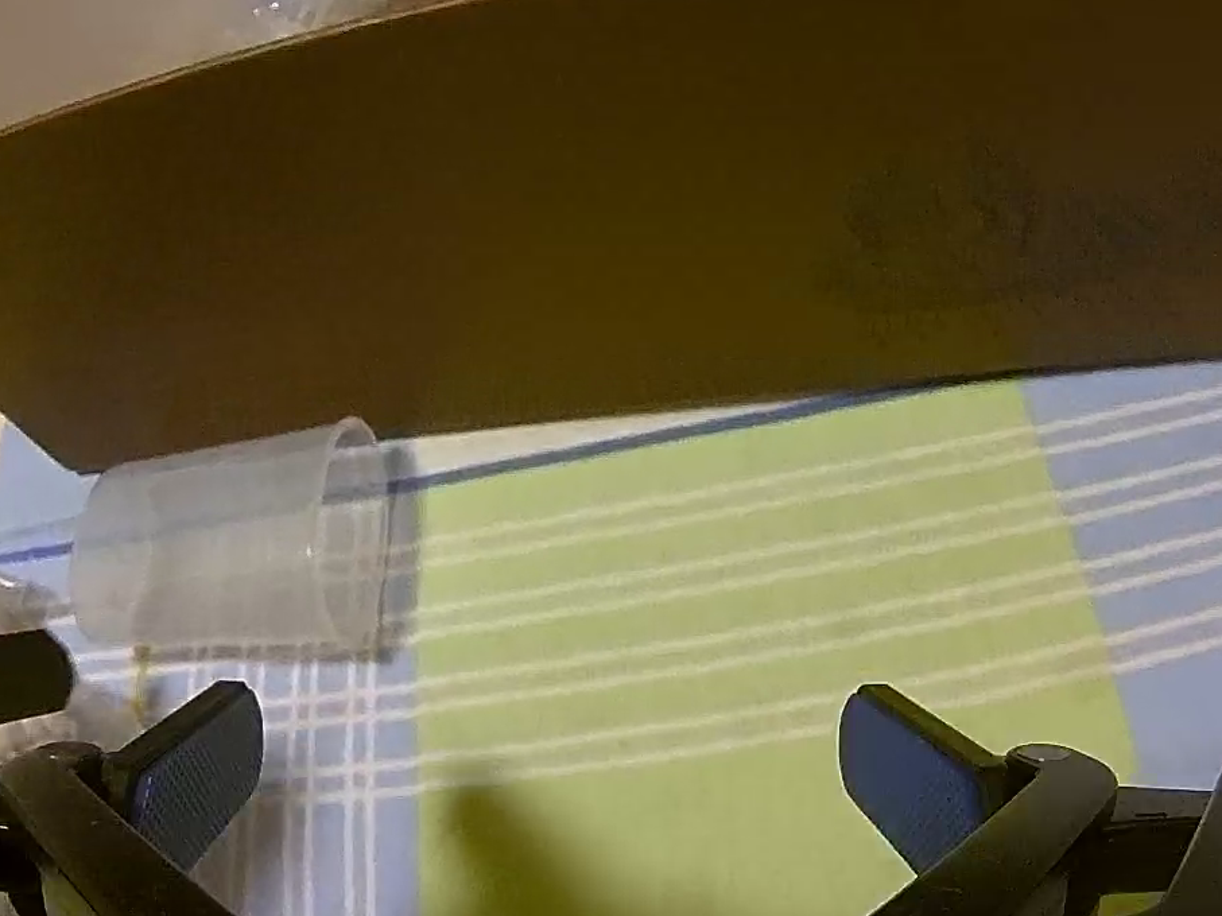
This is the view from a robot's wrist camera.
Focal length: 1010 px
How broad is the cup seen at (251,542)? In m, please. Reply in plain English.
Maybe 0.047 m.

Quick one: depth of the cup seen at (251,542)? In m, please. Reply in plain English.
Somewhere near 0.215 m.

